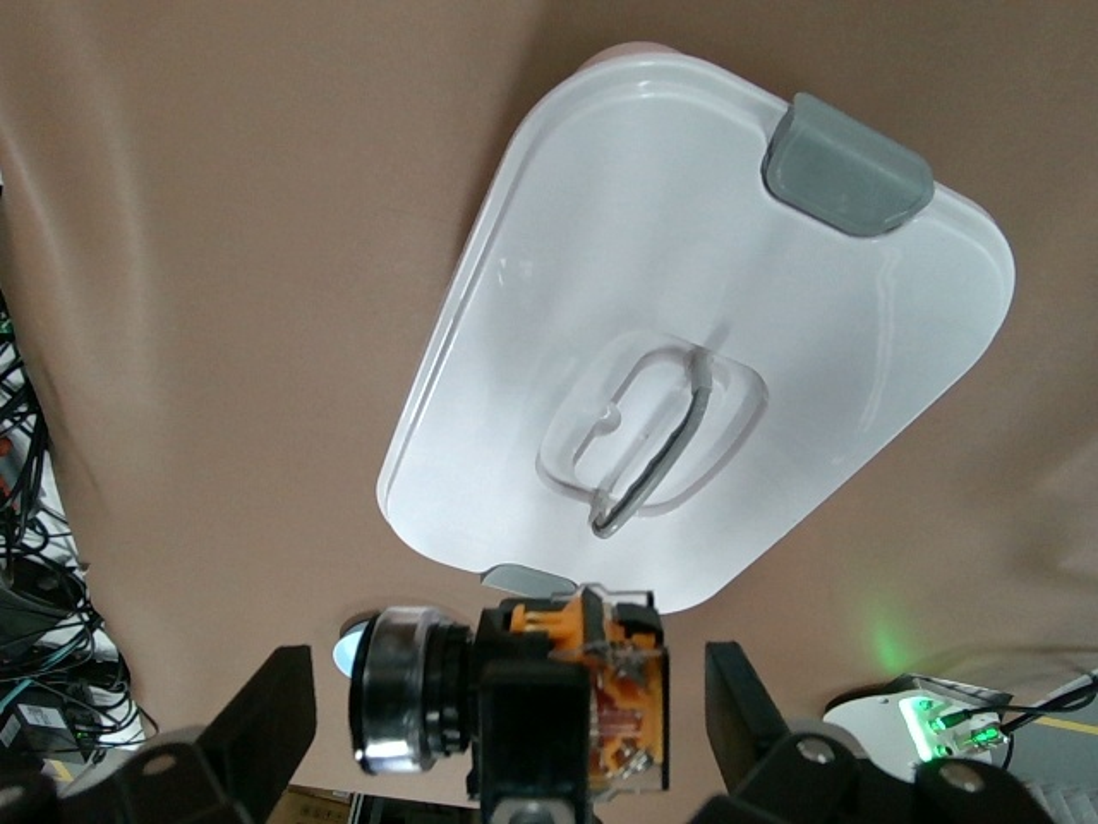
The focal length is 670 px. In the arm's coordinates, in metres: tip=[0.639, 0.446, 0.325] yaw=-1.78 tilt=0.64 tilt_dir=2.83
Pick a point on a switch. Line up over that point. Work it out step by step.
Switch: at (567, 689)
Going straight down, the gripper lands at: (509, 656)
Offset right in the image ≈ 0.015 m
Offset up in the image ≈ 0.000 m
Image right, in the arm's axes = (cos(yaw), sin(yaw)) = (cos(-1.78), sin(-1.78)) = (-0.208, -0.978)
Image up, in the arm's axes = (-sin(yaw), cos(yaw)) = (0.978, -0.208)
Move = offset right × image right + offset up × image up = 0.015 × (-0.208, -0.978) + 0.000 × (0.978, -0.208) = (-0.003, -0.015) m
Target = tip + move = (0.639, 0.446) + (-0.003, -0.015) = (0.636, 0.431) m
Length of the move = √((-0.003)² + (-0.015)²) = 0.015 m
Lined up before the move (within 0.02 m)? 0.015 < 0.02, so yes
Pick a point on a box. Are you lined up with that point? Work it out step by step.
Box: at (687, 309)
Going straight down, the gripper lands at: (509, 656)
Offset right in the image ≈ 0.060 m
Offset up in the image ≈ -0.011 m (measured in the arm's xy plane; from this camera angle, the point appears above the landing spot)
Image right, in the arm's axes = (cos(yaw), sin(yaw)) = (cos(-1.78), sin(-1.78)) = (-0.208, -0.978)
Image up, in the arm's axes = (-sin(yaw), cos(yaw)) = (0.978, -0.208)
Move = offset right × image right + offset up × image up = 0.060 × (-0.208, -0.978) + (-0.011) × (0.978, -0.208) = (-0.023, -0.056) m
Target = tip + move = (0.639, 0.446) + (-0.023, -0.056) = (0.616, 0.390) m
Length of the move = √((-0.023)² + (-0.056)²) = 0.061 m
Lined up (within 0.02 m)? 0.061 ≥ 0.02, so no
